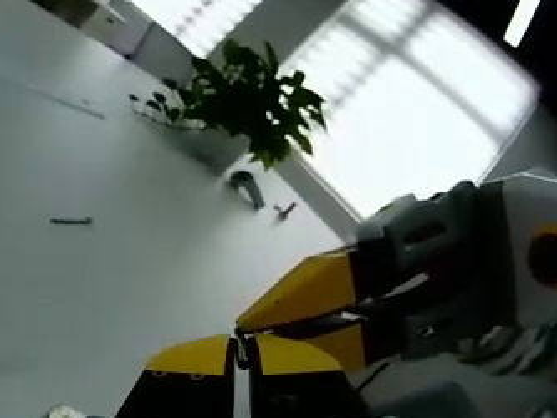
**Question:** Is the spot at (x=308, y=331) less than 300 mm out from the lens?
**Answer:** yes

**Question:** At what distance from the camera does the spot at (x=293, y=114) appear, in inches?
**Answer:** 37 in

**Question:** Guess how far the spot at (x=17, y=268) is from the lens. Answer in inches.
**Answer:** 8 in

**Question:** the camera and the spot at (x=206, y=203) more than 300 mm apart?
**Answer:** yes

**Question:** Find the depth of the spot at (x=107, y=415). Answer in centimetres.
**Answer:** 18 cm

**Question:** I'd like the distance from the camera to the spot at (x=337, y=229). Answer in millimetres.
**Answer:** 2559 mm

